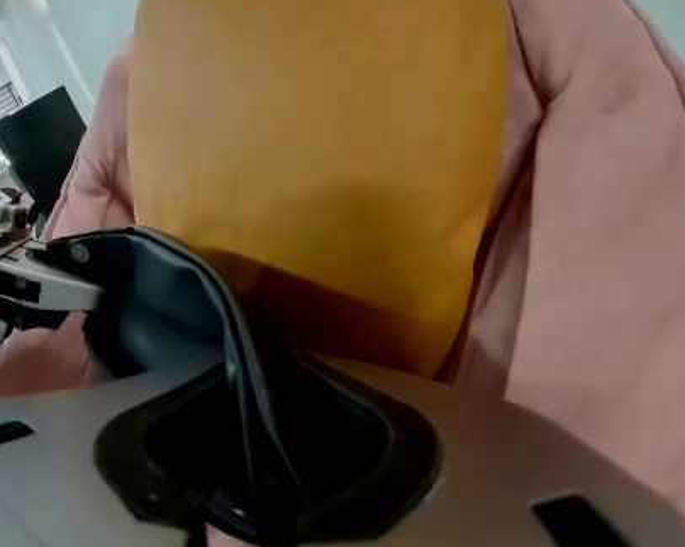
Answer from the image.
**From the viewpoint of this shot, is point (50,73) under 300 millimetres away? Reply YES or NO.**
NO

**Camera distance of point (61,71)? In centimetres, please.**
Its depth is about 69.1 centimetres.

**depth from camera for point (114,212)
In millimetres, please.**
Estimated at 257 millimetres.

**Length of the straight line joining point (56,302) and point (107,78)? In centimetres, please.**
Around 39.0 centimetres, point to point.

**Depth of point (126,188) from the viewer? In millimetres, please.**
Roughly 261 millimetres.

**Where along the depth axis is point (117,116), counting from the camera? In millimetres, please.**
I'd estimate 232 millimetres.

